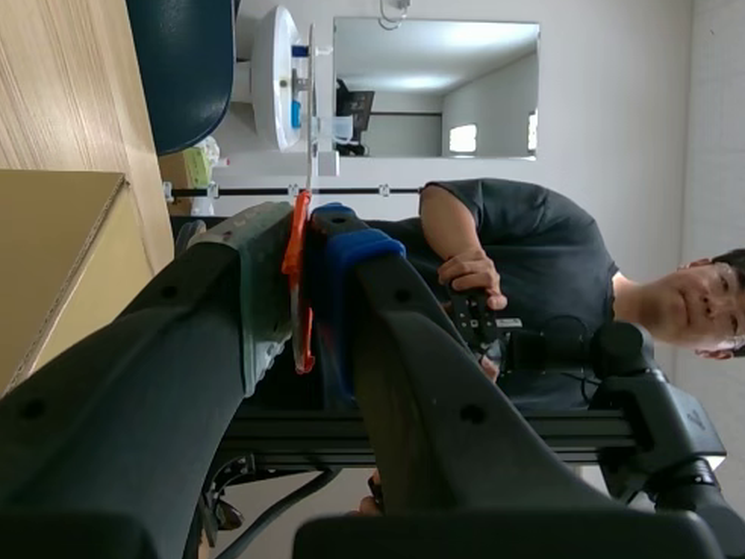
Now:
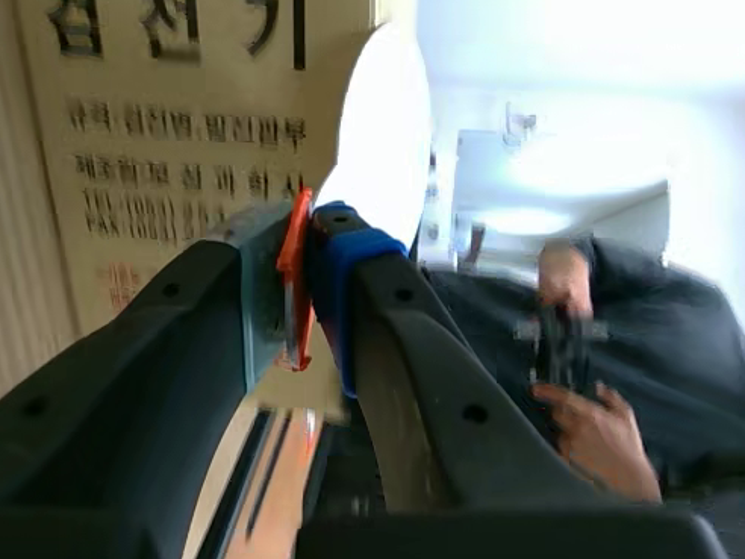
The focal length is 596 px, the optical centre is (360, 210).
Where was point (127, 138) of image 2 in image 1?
out of view
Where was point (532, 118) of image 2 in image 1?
[406, 0]
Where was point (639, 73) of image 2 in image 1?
out of view
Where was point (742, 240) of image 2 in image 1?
[602, 108]
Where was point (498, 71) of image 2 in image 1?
out of view
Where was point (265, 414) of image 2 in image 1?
hidden
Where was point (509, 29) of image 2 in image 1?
out of view
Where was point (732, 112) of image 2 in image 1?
out of view
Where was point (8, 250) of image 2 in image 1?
out of view
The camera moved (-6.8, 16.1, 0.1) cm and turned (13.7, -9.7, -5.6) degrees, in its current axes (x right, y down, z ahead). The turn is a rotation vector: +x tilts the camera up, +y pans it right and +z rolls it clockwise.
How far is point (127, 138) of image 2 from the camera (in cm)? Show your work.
Same point in image 1: out of view, so can't triangulate
Depth by eye ≈ 16.1 cm
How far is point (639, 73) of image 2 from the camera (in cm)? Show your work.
Same point in image 1: out of view, so can't triangulate
Depth by eye ≈ 241.3 cm
